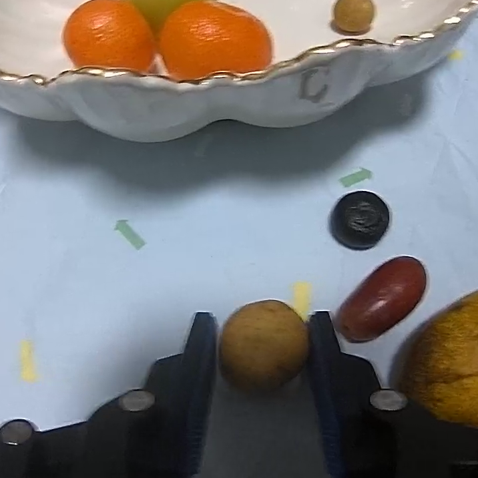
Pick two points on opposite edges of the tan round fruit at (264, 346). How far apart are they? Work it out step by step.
True size: about 2.5 cm
Edge pixels: (264, 300), (264, 391)
Apparent size = 391 - 300 = 91 px
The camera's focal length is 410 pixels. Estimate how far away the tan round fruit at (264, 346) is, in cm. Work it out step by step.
Distance from the camera = focal length * true size / apparent size = 410 * 2.5 / 91 = 11.3 cm
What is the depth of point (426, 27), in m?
0.159
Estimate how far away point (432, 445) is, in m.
0.064
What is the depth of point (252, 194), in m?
0.155
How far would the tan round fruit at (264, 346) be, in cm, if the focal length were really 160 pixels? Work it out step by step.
Distance from the camera = focal length * true size / apparent size = 160 * 2.5 / 91 = 4.4 cm
